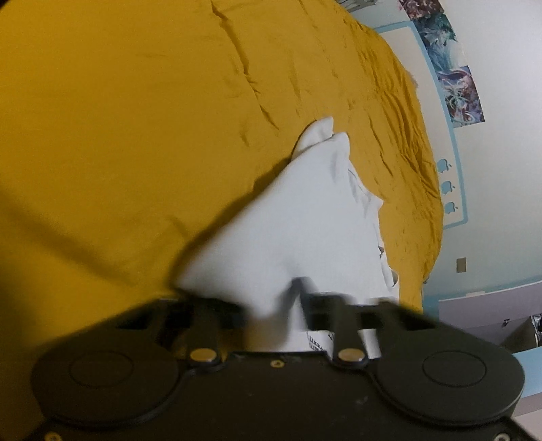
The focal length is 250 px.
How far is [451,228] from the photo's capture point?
5.281 feet

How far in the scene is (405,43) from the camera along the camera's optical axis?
1.152 meters

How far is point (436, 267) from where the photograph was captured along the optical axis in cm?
182.2

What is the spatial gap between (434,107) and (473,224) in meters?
0.956

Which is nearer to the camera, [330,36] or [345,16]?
[330,36]

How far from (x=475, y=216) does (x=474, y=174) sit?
34.7cm

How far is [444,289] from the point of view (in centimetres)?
187.9

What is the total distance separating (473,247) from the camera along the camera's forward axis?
156.9 cm

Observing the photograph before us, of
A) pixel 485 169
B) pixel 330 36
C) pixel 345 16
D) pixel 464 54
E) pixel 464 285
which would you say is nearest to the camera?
pixel 330 36

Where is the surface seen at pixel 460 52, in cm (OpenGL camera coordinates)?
(123.0, 111.4, -100.0)

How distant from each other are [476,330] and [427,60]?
217.2 cm

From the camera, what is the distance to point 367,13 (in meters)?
1.135

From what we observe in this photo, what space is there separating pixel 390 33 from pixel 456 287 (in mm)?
2179

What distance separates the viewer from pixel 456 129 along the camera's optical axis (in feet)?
4.174

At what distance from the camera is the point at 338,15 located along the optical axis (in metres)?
0.608

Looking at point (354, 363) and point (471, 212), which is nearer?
point (354, 363)

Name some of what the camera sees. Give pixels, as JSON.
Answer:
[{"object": "small white garment", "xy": [298, 231]}, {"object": "mustard-yellow bedspread", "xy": [136, 119]}]

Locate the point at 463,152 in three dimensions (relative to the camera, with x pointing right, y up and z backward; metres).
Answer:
(1.326, 0.473, -1.319)
